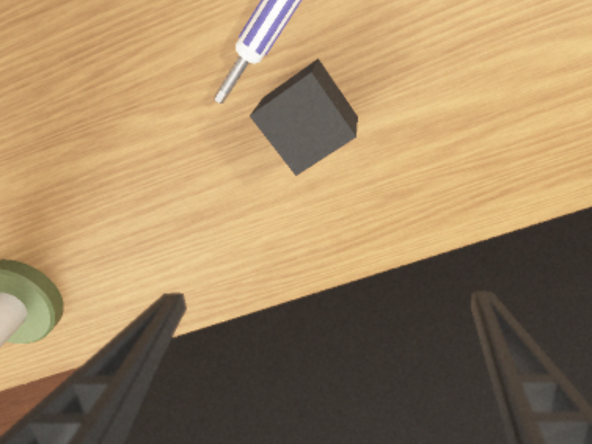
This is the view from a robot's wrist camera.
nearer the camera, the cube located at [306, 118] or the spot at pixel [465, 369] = the cube located at [306, 118]
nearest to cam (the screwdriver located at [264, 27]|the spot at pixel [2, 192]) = the screwdriver located at [264, 27]
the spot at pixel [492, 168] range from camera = 44.9 centimetres
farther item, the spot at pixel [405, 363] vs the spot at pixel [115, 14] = the spot at pixel [405, 363]
